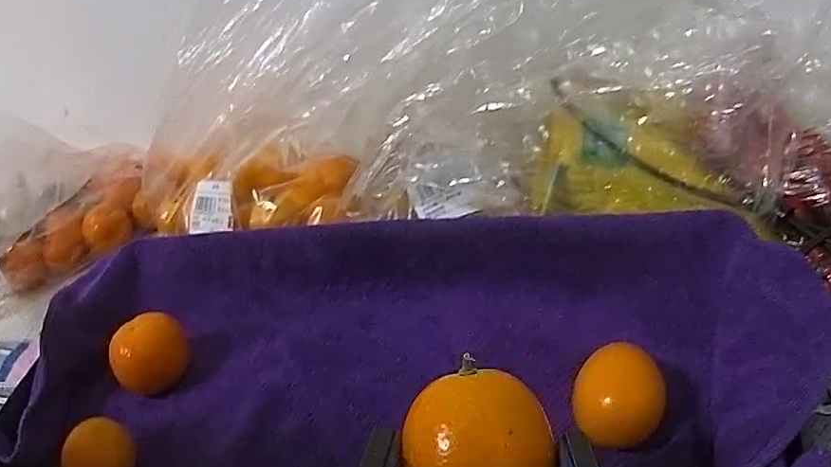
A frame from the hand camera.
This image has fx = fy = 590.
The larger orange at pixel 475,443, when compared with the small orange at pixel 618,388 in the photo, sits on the left.
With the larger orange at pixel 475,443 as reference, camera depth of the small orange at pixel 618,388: farther.
